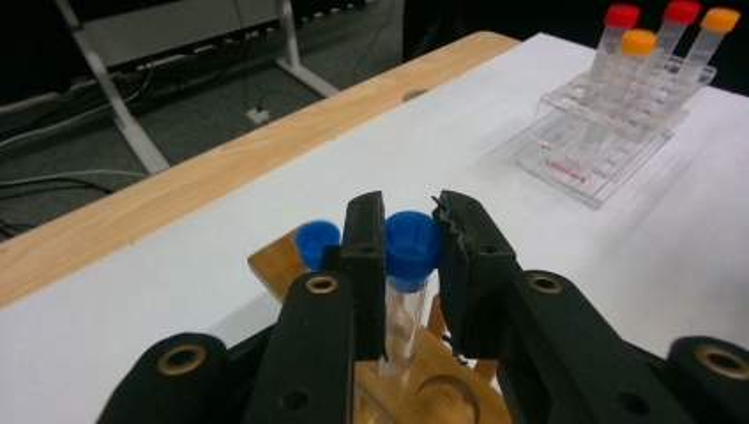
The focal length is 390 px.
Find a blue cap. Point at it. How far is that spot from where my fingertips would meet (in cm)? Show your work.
Where the fingertips would meet: at (407, 238), depth ≈ 11.4 cm
Blue cap: at (412, 234), depth ≈ 9.2 cm
Forward = object depth - fingertip depth = 9.2 - 11.4 = -2.2 cm
Right of the fingertips ≈ -0.1 cm
Down from the fingertips ≈ -0.2 cm
Distance = √(forward² + right² + down²) = √((-2.2)² + (-0.1)² + (-0.2)²) = 2.2 cm
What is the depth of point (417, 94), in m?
0.492
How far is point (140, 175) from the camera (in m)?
1.299
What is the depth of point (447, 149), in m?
0.378
